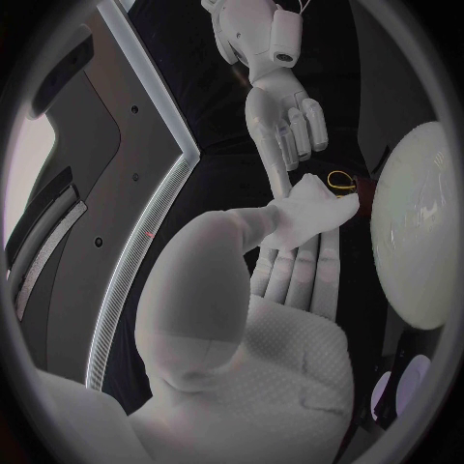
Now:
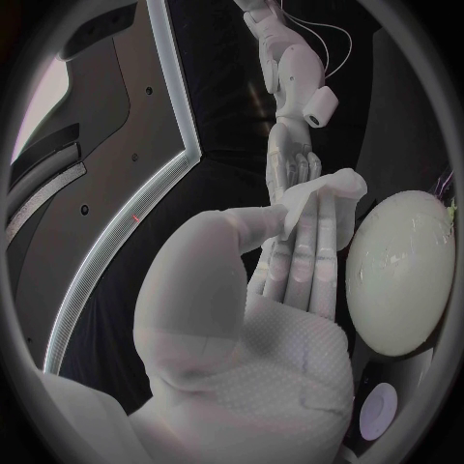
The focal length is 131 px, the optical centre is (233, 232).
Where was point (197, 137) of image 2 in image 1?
[192, 137]
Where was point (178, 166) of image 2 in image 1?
[180, 171]
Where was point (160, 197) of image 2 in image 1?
[169, 206]
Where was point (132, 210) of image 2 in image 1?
[145, 226]
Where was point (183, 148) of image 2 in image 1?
[180, 152]
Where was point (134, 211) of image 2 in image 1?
[147, 227]
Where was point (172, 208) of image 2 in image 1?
[182, 213]
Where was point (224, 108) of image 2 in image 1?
[212, 99]
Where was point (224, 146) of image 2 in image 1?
[221, 137]
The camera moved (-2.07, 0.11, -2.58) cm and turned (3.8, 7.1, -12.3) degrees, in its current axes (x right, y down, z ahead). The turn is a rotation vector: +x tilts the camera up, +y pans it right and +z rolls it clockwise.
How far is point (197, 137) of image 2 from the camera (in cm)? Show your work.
Match in image 1: (192, 137)
Lens distortion: too large to triangulate
Depth by eye ≈ 138.6 cm
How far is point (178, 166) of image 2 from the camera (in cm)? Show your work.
Match in image 1: (180, 171)
Lens distortion: too large to triangulate
Depth by eye ≈ 136.9 cm
